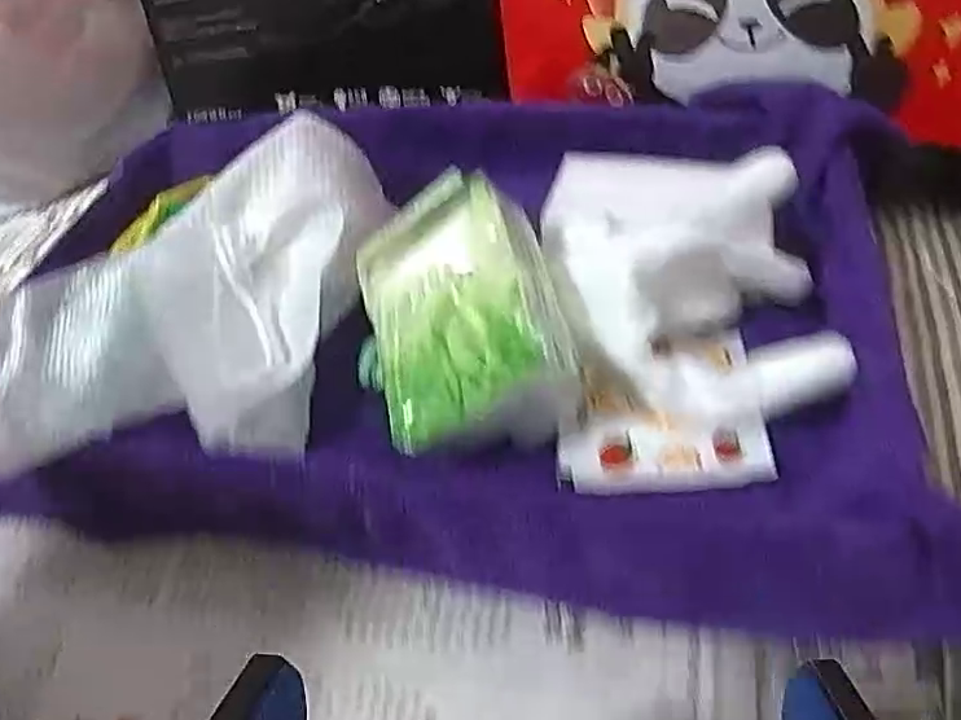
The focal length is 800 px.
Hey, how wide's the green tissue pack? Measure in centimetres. Approximately 6.2 centimetres.
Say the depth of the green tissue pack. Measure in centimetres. The green tissue pack sits about 22.0 centimetres away.
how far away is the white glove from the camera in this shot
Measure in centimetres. 23.3 centimetres, roughly.
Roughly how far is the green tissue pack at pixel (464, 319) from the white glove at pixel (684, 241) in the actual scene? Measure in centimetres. 7.2 centimetres
